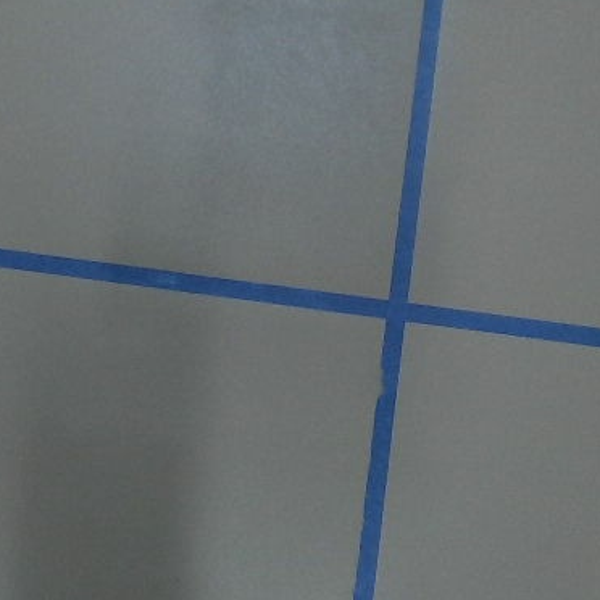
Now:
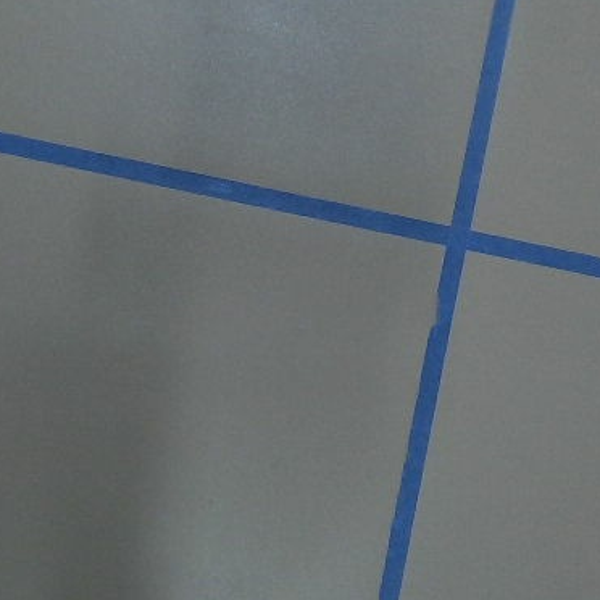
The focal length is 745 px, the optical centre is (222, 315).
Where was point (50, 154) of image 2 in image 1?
[9, 259]
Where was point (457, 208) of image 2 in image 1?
[393, 285]
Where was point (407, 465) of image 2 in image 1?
[365, 532]
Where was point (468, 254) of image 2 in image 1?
[407, 324]
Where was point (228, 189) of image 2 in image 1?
[176, 280]
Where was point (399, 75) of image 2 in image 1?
[329, 161]
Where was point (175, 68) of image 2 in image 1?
[119, 171]
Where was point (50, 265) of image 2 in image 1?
[14, 363]
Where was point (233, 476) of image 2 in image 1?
[198, 554]
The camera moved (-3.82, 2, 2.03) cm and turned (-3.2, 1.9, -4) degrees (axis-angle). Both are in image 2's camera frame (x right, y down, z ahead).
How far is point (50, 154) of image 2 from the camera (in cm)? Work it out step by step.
Same point in image 1: (9, 259)
Lens distortion: small
Without the rotation = (9, 259) rotated by (3.2, -1.9, 4) degrees = (-13, 200)
Disparity in x = -13 − 50 = -63 px
Pixels from centre = -13 − 222 = -235 px
Depth = (focal length × move right − pixels from centre × move ahead) ÷ disparity = (745 × (-3.82) − (-235) × 2.03) ÷ (-63) = (-2845.9 − (-477.05)) ÷ (-63) = -2368.85 ÷ (-63) = 37.6 cm
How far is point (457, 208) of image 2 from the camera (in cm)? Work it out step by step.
Same point in image 1: (393, 285)
Lens distortion: small
Without the rotation = (393, 285) rotated by (3.2, -1.9, 4) degrees = (371, 255)
Disparity in x = 371 − 457 = -86 px
Pixels from centre = 371 − 222 = 149 px
Depth = (focal length × move right − pixels from centre × move ahead) ÷ disparity = (745 × (-3.82) − 149 × 2.03) ÷ (-86) = (-2845.9 − 302.47) ÷ (-86) = -3148.37 ÷ (-86) = 36.6 cm
